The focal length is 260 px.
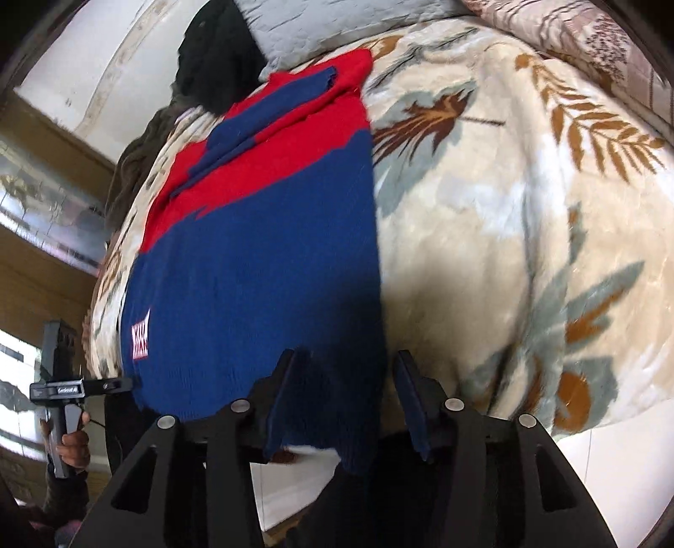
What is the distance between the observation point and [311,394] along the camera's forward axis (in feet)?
0.416

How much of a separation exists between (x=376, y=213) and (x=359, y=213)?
0.033 ft

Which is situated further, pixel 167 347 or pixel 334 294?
pixel 167 347

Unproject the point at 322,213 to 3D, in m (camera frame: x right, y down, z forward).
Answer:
(-0.012, -0.047, 0.159)

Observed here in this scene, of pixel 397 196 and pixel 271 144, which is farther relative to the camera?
pixel 271 144

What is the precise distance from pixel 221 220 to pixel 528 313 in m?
0.235

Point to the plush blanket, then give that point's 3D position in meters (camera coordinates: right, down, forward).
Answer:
(526, 210), at (0.087, -0.037, 0.096)

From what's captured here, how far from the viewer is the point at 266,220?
181mm

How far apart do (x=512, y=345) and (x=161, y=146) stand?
100.5 centimetres

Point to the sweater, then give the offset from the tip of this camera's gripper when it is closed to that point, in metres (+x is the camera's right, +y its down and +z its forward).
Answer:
(261, 261), offset (-0.055, -0.054, 0.040)

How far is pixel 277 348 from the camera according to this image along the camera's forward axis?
0.144m

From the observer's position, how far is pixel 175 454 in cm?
5.1

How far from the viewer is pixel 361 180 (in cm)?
15.6

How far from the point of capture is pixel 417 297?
117 mm

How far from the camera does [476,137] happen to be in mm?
126

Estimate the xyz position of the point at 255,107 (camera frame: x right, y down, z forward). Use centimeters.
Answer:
(-11.8, -24.6, 27.6)

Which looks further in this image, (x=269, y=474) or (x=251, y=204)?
(x=269, y=474)

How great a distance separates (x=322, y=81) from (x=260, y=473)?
867 millimetres

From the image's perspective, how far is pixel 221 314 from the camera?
176 millimetres
